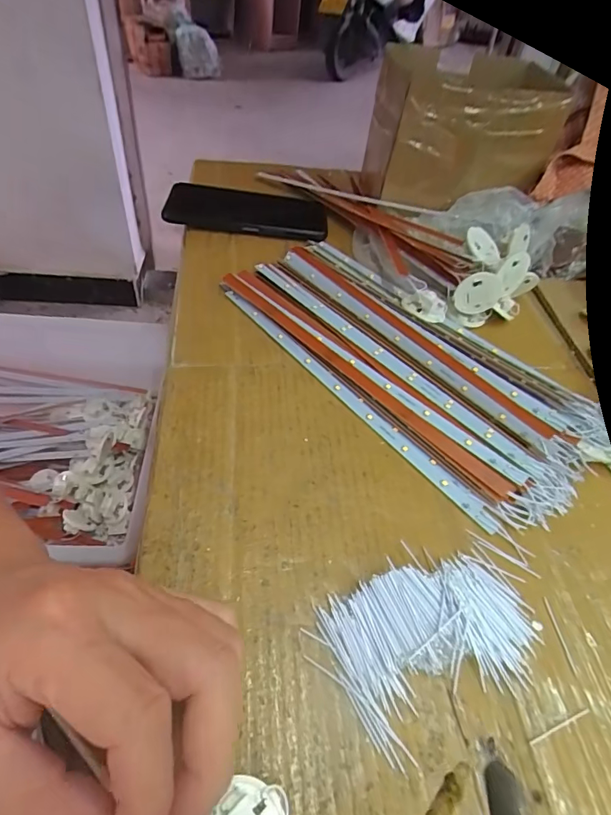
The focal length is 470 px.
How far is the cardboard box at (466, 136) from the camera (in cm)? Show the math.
Edges: (369, 123), (565, 123)
Physical span: about 21.3 cm
Apparent span = 565 - 369 = 196 px
Depth = focal length * physical span / apparent span = 470 * 21.3 / 196 = 51.1 cm
